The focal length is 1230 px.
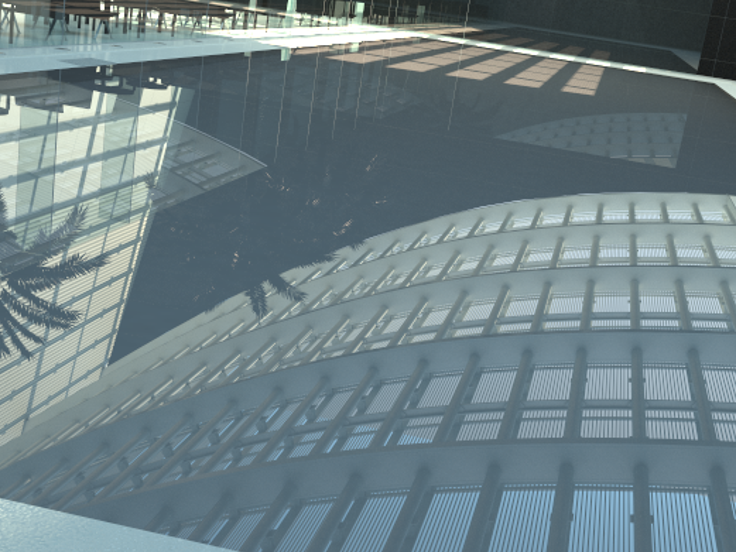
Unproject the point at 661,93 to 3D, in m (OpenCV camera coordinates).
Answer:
(6.13, -3.76, 26.32)

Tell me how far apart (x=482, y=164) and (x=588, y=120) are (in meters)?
6.51

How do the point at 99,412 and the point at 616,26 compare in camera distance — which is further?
the point at 616,26

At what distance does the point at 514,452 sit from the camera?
4012 mm

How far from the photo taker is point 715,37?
38411 mm

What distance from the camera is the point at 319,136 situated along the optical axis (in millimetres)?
11283

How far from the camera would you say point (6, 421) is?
12.0ft

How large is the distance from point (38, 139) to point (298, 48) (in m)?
14.8

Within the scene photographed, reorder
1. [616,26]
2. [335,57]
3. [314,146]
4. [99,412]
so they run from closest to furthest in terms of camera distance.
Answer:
[99,412]
[314,146]
[335,57]
[616,26]

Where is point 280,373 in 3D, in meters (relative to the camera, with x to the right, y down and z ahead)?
(-0.32, 0.36, 4.47)

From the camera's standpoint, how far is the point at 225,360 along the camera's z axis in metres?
4.52

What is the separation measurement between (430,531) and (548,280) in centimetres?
355

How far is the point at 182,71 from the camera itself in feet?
50.8

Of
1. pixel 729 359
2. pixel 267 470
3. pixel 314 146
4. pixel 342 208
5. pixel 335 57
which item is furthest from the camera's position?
pixel 335 57

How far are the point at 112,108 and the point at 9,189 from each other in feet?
13.9

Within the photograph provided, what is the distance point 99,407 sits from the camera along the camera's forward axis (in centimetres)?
387

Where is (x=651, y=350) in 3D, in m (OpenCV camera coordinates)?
(1.28, 0.34, 5.56)

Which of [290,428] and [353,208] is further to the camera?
[353,208]

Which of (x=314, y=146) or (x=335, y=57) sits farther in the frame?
(x=335, y=57)

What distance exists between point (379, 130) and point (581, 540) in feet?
30.4

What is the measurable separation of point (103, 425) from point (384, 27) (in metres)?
34.7

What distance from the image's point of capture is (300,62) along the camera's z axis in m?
19.8

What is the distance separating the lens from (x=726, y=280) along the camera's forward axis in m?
7.44
